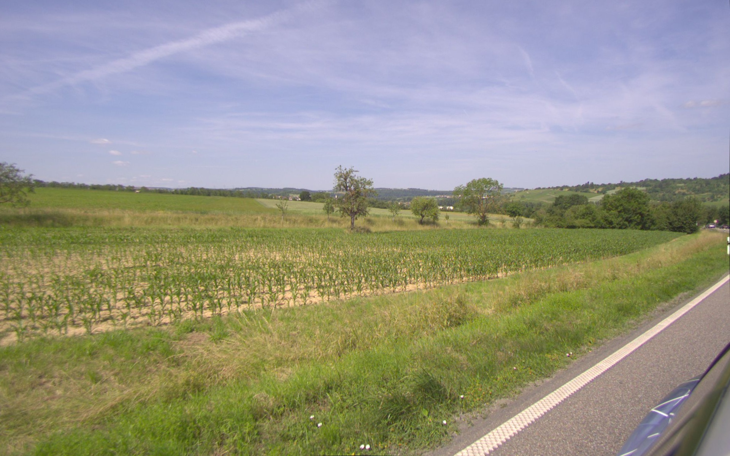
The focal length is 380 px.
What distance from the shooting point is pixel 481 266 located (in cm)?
1413

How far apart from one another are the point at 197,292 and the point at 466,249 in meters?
17.3

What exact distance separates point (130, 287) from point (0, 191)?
86.8ft

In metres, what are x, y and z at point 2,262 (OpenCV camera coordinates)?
(-11.92, 1.23, 12.57)

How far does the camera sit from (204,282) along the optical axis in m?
9.90

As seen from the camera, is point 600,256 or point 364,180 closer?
point 600,256

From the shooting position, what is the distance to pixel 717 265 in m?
13.1

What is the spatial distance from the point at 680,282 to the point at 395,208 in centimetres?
5771

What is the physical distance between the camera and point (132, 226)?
27643 mm

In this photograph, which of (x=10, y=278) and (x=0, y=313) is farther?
(x=10, y=278)

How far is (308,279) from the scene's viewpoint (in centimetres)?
1073

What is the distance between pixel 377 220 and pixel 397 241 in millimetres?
36511

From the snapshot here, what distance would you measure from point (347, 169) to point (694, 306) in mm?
33054

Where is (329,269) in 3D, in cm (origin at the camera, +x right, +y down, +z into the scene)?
(-100, 145, 1227)

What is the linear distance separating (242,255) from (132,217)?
23041 mm

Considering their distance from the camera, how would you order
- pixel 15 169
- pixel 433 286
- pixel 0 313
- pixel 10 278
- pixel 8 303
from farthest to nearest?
pixel 15 169
pixel 433 286
pixel 10 278
pixel 8 303
pixel 0 313

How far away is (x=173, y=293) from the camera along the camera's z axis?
9299 millimetres

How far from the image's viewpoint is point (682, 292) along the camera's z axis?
27.9 ft

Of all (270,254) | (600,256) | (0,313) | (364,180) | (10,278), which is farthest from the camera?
(364,180)

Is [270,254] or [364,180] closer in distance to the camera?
[270,254]

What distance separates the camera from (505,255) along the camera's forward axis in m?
19.9

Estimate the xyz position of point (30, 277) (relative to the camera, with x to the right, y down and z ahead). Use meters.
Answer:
(-8.25, 1.29, 9.46)

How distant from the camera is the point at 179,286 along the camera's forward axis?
28.7 feet
